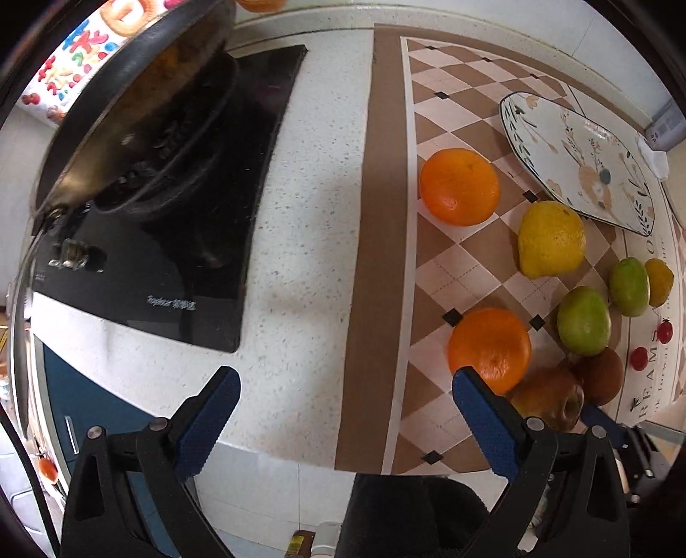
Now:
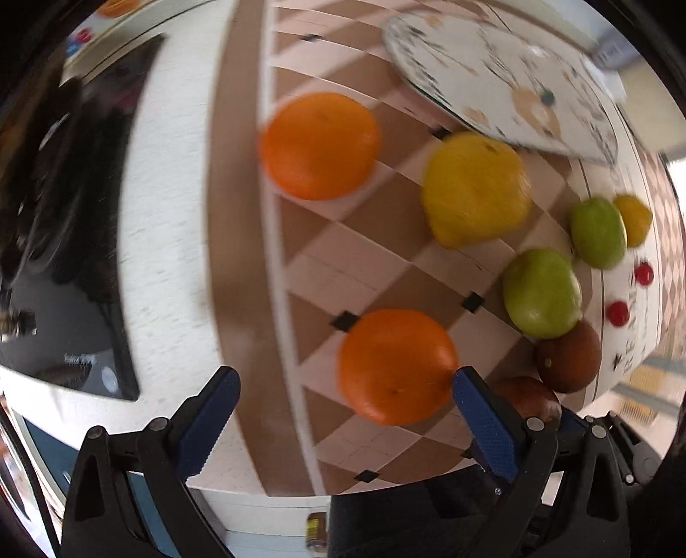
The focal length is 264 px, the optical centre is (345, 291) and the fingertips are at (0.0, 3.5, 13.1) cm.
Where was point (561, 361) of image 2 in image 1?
[591, 380]
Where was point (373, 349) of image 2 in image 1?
[480, 335]
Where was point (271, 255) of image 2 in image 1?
[407, 255]
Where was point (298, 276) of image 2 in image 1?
[425, 275]
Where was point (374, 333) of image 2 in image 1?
[479, 321]
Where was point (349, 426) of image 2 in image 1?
[434, 405]
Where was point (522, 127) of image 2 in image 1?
[584, 200]
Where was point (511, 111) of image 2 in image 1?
[577, 186]
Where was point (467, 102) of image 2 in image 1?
[549, 175]
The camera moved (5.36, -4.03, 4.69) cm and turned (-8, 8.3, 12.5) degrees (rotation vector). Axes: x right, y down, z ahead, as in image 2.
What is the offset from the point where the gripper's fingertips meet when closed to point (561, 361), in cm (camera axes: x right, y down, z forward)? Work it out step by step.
Same point in image 1: (591, 380)
Lens distortion: too large to triangulate
Depth by eye ≈ 11.8 cm
Right of the camera ≈ 13.3 cm
Down from the camera ≈ 4.3 cm
From the fingertips = (right, down, depth) - fingertips = (13.3, 4.3, 11.8) - (0.0, 3.5, 13.1) = (13.3, 0.8, -1.3) cm
Would closing now pinch that exact spot? no
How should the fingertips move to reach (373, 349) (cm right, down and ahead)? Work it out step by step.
Same point in image 1: (480, 335)
Lens distortion: large, but it has little effect on this depth
Without the rotation = (480, 335) rotated by (8, -8.3, -12.5) degrees = (436, 272)
Shift in y = 272 - 349 = -77 px
Pixels from centre = 272 - 291 = -19 px
Depth = (focal length · move down - pixels from centre · move ahead) / shift = (264 · (-4.03) - (-19) · 4.69) / (-77) = (-1063.92 - (-89.11)) / (-77) = -974.81 / (-77) = 12.7 cm
Right of the camera = (x - centre x) · depth / focal length = (373 - 345) · 12.7 / 264 = 1.3 cm
Down from the camera = (y - centre y) · depth / focal length = (349 - 291) · 12.7 / 264 = 2.8 cm
From the fingertips = (right, down, depth) - fingertips = (1.3, 2.8, 12.7) - (0.0, 3.5, 13.1) = (1.3, -0.7, -0.4) cm
Would closing now pinch that exact spot? yes
